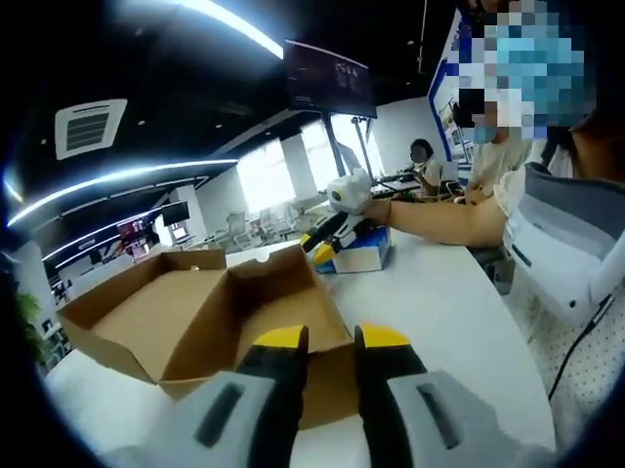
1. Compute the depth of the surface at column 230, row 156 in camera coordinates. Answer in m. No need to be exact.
Close to 4.74 meters.
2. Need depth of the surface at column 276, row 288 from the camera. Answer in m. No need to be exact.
Roughly 0.38 meters.
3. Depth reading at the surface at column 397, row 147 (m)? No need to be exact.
The depth is 3.80 meters.
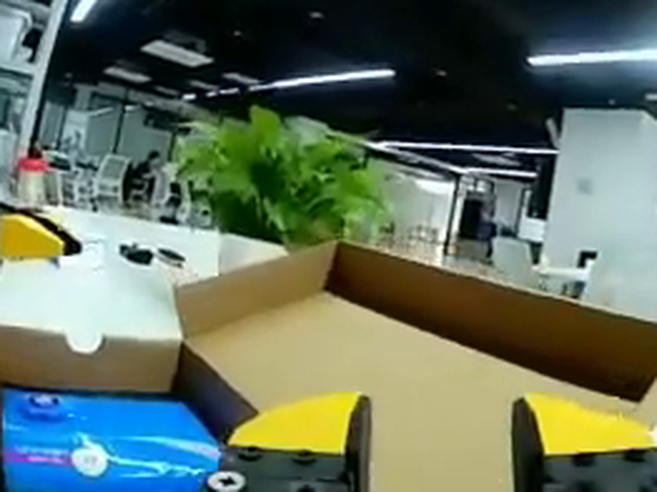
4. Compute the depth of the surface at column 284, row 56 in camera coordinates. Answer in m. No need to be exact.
Close to 5.40 meters.
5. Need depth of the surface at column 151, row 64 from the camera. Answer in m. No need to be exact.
Roughly 5.42 meters.
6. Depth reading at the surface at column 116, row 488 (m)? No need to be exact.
The depth is 0.24 meters.
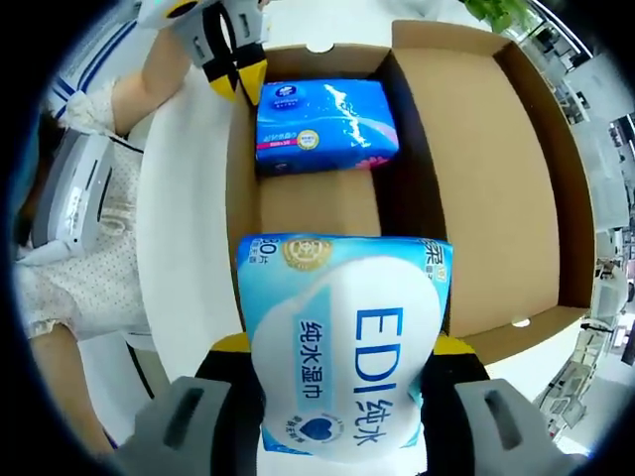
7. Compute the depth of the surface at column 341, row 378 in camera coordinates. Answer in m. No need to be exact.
Close to 0.06 meters.
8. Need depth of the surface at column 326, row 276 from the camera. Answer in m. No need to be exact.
Roughly 0.07 meters.
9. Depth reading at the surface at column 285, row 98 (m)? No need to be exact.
The depth is 0.16 meters.
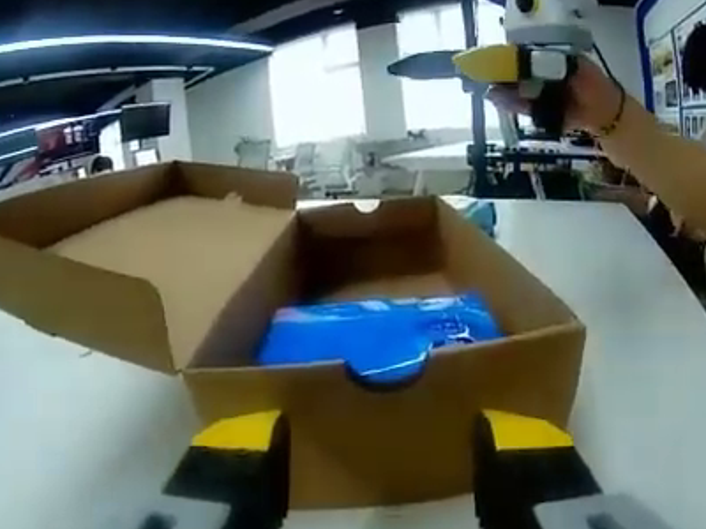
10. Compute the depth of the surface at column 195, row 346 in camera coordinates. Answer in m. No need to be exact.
Close to 0.14 meters.
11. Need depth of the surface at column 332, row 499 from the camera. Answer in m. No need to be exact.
Roughly 0.15 meters.
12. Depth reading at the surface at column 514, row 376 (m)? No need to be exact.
The depth is 0.13 meters.
